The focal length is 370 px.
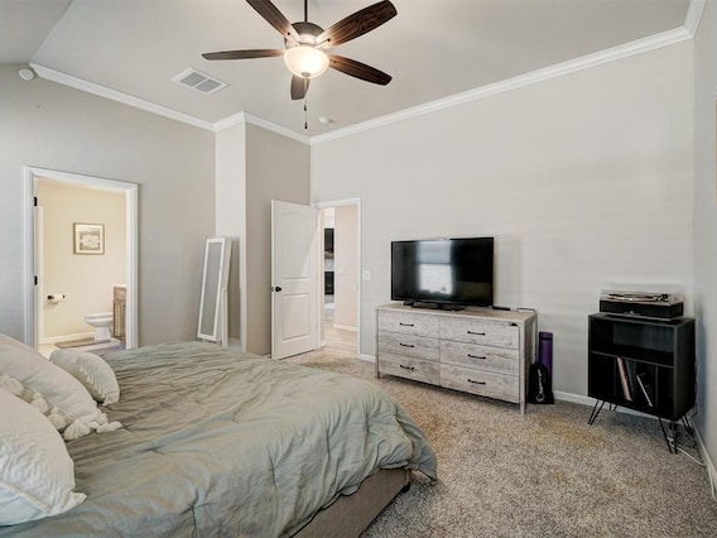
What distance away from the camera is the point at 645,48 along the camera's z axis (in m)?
2.90

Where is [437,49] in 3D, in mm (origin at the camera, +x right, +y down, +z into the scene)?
(645, -1787, 3007)

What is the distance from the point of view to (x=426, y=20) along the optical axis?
264 centimetres

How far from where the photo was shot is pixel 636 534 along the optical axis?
1.68 m

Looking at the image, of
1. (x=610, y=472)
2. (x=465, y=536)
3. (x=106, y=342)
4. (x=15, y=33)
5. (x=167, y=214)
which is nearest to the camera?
(x=465, y=536)

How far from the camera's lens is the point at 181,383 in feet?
6.07

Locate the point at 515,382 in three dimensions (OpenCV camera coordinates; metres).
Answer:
(1.30, 0.94, 3.05)

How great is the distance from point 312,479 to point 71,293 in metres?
6.23

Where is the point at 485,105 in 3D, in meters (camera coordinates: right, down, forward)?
(1.28, -1.65, 3.71)

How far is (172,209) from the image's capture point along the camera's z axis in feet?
14.2

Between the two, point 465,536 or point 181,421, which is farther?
point 465,536

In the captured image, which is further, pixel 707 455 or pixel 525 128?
pixel 525 128

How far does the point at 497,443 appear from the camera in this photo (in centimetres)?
252

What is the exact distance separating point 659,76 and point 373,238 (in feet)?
9.84

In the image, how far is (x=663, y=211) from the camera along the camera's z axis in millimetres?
2856

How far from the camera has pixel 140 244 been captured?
159 inches

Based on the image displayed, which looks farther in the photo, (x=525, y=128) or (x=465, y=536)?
(x=525, y=128)

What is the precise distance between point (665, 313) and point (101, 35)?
15.0 feet

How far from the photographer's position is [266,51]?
236 cm

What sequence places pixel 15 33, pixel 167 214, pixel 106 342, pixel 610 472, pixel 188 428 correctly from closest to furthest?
pixel 188 428 < pixel 610 472 < pixel 15 33 < pixel 167 214 < pixel 106 342

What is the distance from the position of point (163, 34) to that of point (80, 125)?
1485 millimetres

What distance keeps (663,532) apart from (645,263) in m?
1.96

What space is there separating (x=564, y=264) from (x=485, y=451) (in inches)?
70.9
